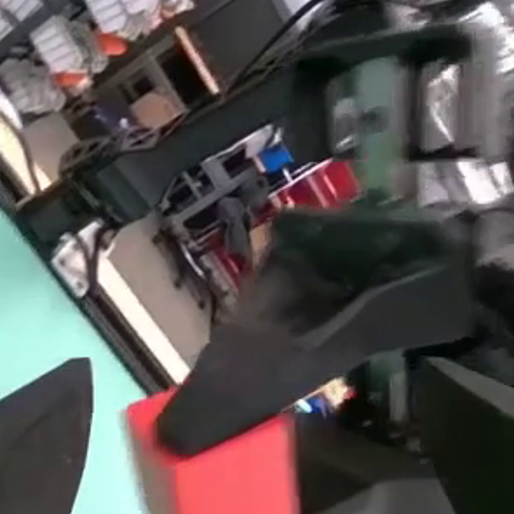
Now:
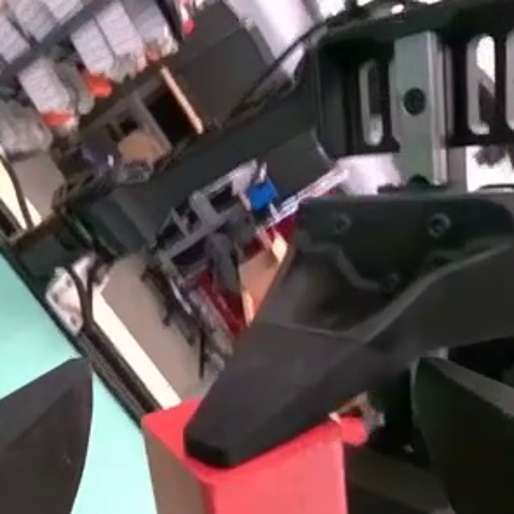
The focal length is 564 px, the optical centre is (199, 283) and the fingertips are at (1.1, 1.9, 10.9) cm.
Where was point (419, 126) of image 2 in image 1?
[379, 142]
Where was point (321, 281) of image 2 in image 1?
[288, 285]
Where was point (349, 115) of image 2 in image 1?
[320, 124]
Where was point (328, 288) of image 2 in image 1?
[293, 291]
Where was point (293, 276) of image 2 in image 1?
[264, 278]
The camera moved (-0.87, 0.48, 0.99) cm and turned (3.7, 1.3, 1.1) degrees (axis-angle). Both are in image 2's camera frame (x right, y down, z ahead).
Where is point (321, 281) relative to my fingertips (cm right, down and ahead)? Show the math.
Match in image 1: (288, 285)
Lens distortion: small
Without the rotation = (288, 285) rotated by (-3.7, -1.3, -1.1) degrees = (275, 320)
Parallax in x = 275 − 321 = -46 px
Pixels from centre = 275 − 199 = 76 px
Depth = (focal length × move right − pixels from centre × move ahead) / parallax = (564 × (-0.87) − 76 × 0.99) / (-46) = (-490.68 − 75.24) / (-46) = -565.92 / (-46) = 12.3 cm
Right of the camera = (x − centre x) × depth / focal length = (321 − 199) × 12.3 / 564 = 2.7 cm
Down from the camera = (y − centre y) × depth / focal length = (281 − 283) × 12.3 / 564 = 0.0 cm
Offset = (right, down, depth) − fingertips = (2.7, 0.0, 12.3) − (1.1, 1.9, 10.9) = (1.6, -1.9, 1.4) cm
Would closing now pinch that exact spot? no
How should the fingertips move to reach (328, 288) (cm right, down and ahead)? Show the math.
Match in image 1: (293, 291)
Lens distortion: small
Without the rotation = (293, 291) rotated by (-3.7, -1.3, -1.1) degrees = (281, 326)
Parallax in x = 281 − 328 = -47 px
Pixels from centre = 281 − 199 = 82 px
Depth = (focal length × move right − pixels from centre × move ahead) / parallax = (564 × (-0.87) − 82 × 0.99) / (-47) = (-490.68 − 81.18) / (-47) = -571.86 / (-47) = 12.2 cm
Right of the camera = (x − centre x) × depth / focal length = (328 − 199) × 12.2 / 564 = 2.8 cm
Down from the camera = (y − centre y) × depth / focal length = (288 − 283) × 12.2 / 564 = 0.1 cm
Offset = (right, down, depth) − fingertips = (2.8, 0.1, 12.2) − (1.1, 1.9, 10.9) = (1.7, -1.8, 1.3) cm
Would closing now pinch that exact spot? no
